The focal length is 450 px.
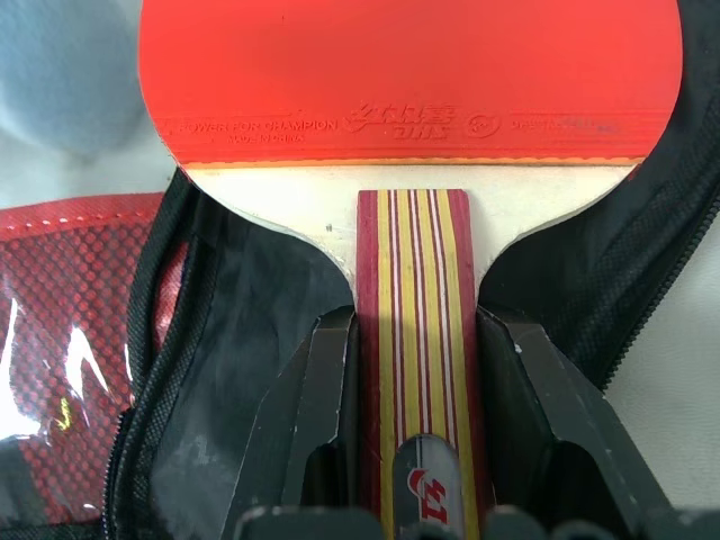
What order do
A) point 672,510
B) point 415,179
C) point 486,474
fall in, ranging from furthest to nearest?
point 415,179
point 486,474
point 672,510

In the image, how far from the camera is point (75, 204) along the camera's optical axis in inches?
6.74

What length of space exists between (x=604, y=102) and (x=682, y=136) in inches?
1.21

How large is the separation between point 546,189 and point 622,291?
0.035 metres

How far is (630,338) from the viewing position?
0.111 m

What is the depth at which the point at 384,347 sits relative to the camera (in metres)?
0.082

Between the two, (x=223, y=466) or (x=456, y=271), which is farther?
(x=223, y=466)

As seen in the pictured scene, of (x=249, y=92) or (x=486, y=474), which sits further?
(x=249, y=92)

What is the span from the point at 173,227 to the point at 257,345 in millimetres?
47

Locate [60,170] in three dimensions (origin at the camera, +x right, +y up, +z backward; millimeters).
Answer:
(-121, 41, -180)

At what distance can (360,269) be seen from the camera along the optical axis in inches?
3.61

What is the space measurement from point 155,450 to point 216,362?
0.032 m

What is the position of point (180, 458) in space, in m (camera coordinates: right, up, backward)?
(-0.052, -0.056, -0.132)

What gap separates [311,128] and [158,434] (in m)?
0.102

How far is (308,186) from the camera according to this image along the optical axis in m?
0.105

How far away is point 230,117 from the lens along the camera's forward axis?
0.110 m

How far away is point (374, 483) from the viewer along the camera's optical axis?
74 mm

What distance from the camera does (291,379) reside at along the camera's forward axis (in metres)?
0.068

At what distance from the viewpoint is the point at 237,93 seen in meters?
0.110

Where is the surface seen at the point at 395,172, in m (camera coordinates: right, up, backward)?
(0.010, 0.023, -0.104)

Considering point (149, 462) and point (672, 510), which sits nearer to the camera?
point (672, 510)

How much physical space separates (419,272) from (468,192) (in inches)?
1.06

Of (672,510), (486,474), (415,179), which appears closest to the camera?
(672,510)
